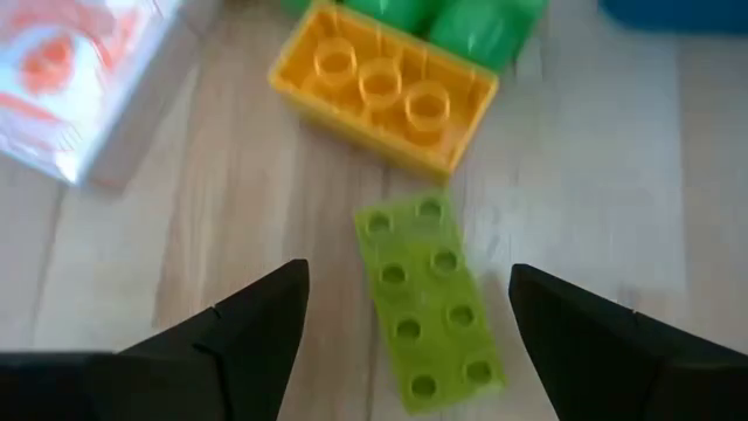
Prompt: need to line the fingers up with the white picture card seen at (71,71), which way, left or right?
Response: Left.

Prompt: Does the extended centerline of the gripper come within 2.5cm of the flat lime-green brick seen at (427,303)? Write 1 for yes and 0 for no.
Response: 1

Prompt: sideways and vertical correction to aim the gripper at the green brick seen at (475,19)? I need it in cm. Round it.
Response: Right by 2cm and up by 7cm.

Prompt: I need the distance between the fingertips and the yellow brick seen at (382,98). I need it in cm. Round it.
Response: 5cm.

Prompt: In the wrist cam view, is the white picture card seen at (71,71) up or down from where the gripper points, and by how much? I need it in cm. Round it.
Response: Up by 6cm.

